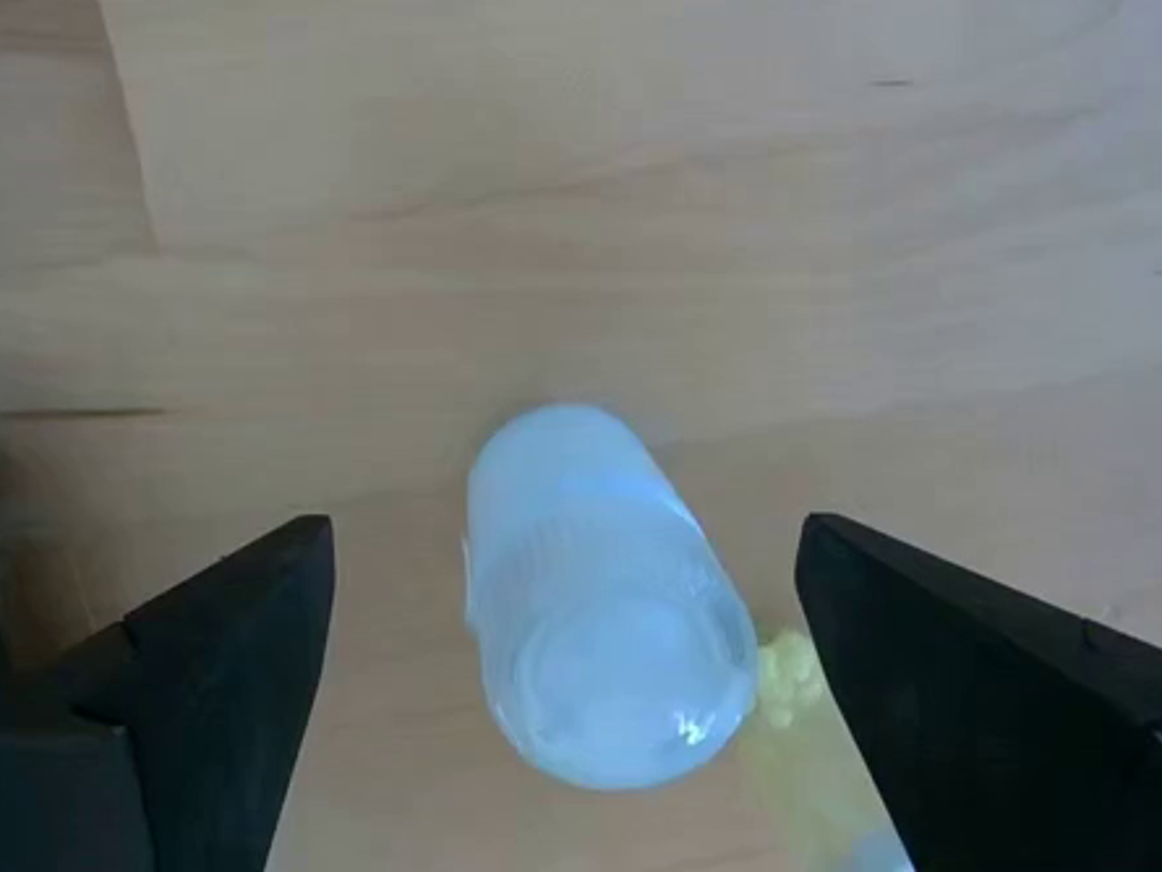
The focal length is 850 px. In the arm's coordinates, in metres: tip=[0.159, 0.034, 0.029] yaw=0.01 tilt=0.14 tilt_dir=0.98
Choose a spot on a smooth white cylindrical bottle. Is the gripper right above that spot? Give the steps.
Smooth white cylindrical bottle: pixel (594, 591)
Spot straight below the gripper: (561, 556)
Error right in the image ≈ 0.001 m
Error up in the image ≈ 0.002 m
Image right, in the arm's axes = (cos(yaw), sin(yaw)) = (cos(0.01), sin(0.01)) = (1.000, 0.010)
Image up, in the arm's axes = (-sin(yaw), cos(yaw)) = (-0.010, 1.000)
Move = error right × image right + error up × image up = 0.001 × (1.000, 0.010) + 0.002 × (-0.010, 1.000) = (0.001, 0.002) m
New position = tip + move = (0.159, 0.034) + (0.001, 0.002) = (0.160, 0.036) m
Distance to move = √(0.001² + 0.002²) = 0.002 m
Lined up (within 0.02 m)? 0.002 < 0.02, so yes
